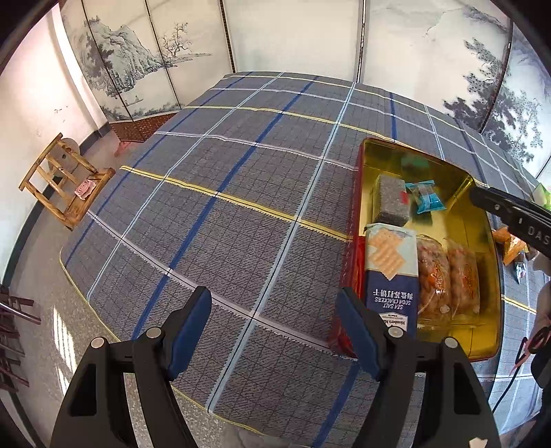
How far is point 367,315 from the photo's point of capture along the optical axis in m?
0.082

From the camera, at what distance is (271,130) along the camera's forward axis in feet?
1.049

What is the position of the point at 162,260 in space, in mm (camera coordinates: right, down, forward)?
(-126, 29, 214)

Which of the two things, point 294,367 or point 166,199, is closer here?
point 294,367

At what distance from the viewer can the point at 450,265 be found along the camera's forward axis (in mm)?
165

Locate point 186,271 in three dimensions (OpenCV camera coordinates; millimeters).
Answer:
(-92, 38, 206)

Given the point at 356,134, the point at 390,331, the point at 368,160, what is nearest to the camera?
the point at 390,331

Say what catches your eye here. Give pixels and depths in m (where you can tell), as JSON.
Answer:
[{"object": "soda cracker box", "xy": [391, 272], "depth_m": 0.159}, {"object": "red label", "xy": [404, 198], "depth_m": 0.199}, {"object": "blue-wrapped snack", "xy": [425, 198], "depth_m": 0.204}, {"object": "wooden stool", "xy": [65, 186]}]

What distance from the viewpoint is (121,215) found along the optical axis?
0.838 ft

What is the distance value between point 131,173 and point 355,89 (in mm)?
533

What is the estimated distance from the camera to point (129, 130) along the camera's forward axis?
1291 millimetres

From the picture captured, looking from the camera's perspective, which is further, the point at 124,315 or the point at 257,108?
the point at 257,108

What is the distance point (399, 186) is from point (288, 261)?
6.02 inches

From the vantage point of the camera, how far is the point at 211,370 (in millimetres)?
155

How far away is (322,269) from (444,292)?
0.128 meters

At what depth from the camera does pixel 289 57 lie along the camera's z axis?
0.565 meters

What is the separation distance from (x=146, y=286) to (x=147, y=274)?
1.4cm

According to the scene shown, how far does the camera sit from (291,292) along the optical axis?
7.44 inches
